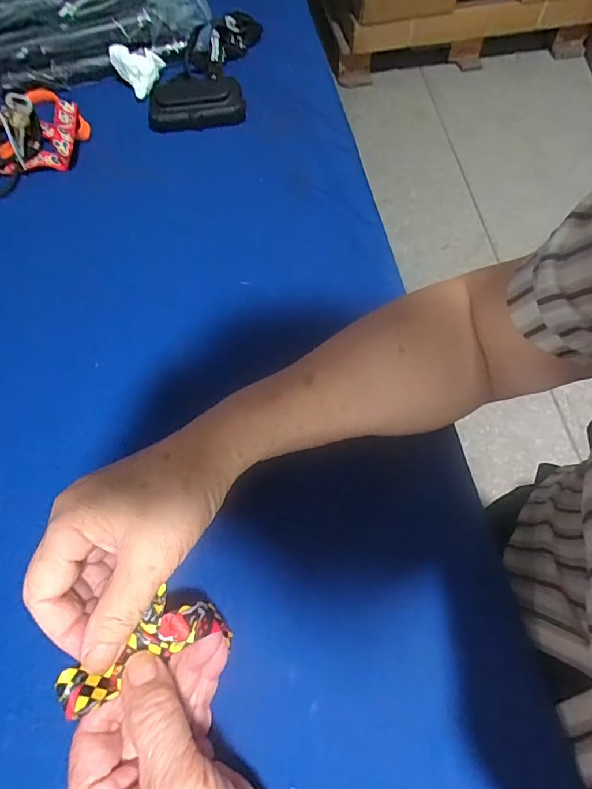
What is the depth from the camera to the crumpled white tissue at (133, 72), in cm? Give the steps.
Opposite edges: (110, 46), (149, 95)
Real size across the view ≈ 7.5 cm
Size in pixels = √((149 − 110)² + (95 − 46)²) = 63 px
Focal length ≈ 450 px
Distance = focal length × real size / size in pixels = 450 × 7.5 / 63 = 53.6 cm
